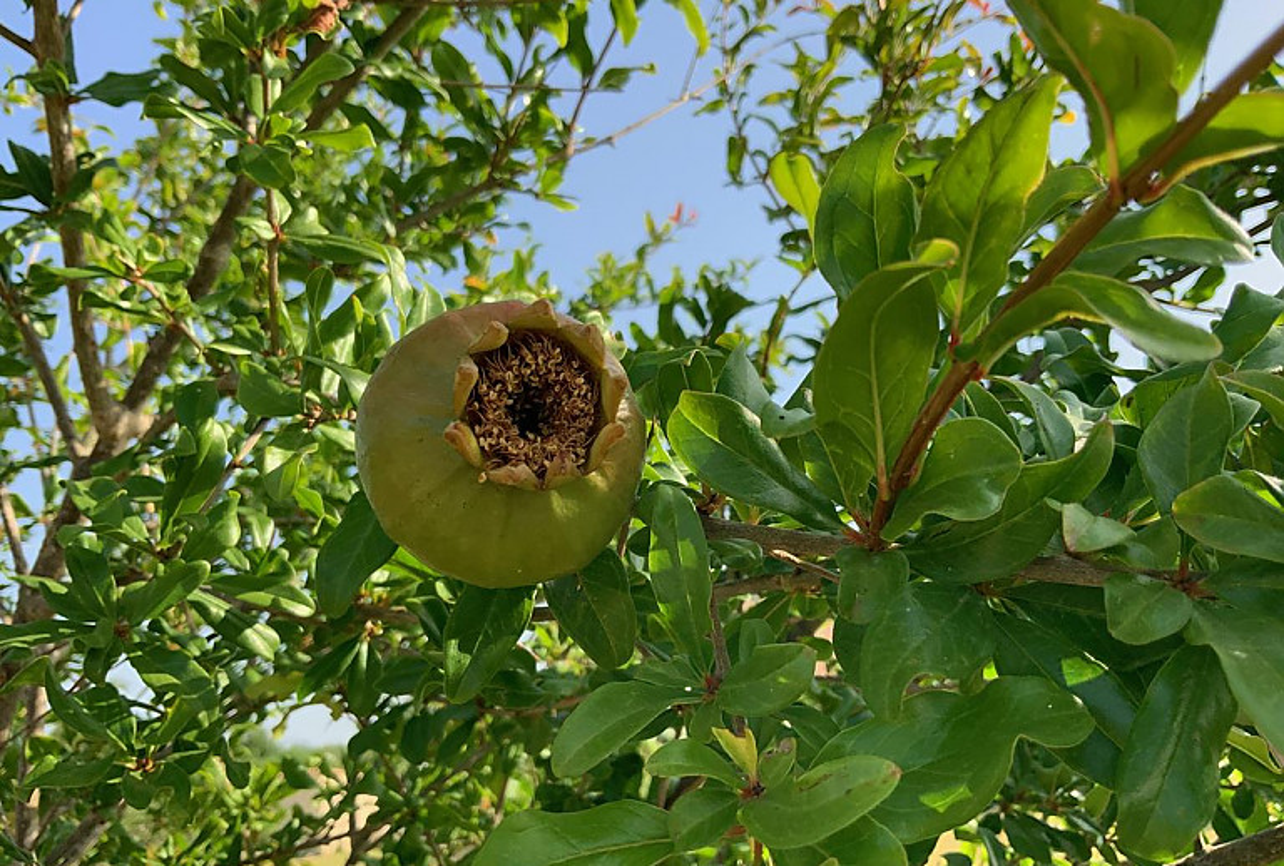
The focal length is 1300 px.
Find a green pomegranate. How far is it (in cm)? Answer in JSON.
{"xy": [500, 445], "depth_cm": 31.1}
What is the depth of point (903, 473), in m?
0.275
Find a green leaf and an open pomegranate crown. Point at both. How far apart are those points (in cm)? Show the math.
Green leaf: pixel (960, 748), depth ≈ 26.4 cm
Open pomegranate crown: pixel (537, 400), depth ≈ 32.8 cm
Gap across the image ≈ 11.6 cm
Depth gap = 32.8 - 26.4 = 6.4 cm
Straight-line distance = √(gap across the image² + depth gap²) = √(11.6² + 6.4²) = 13.2 cm
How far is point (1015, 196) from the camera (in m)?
0.247
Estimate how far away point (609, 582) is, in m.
0.331
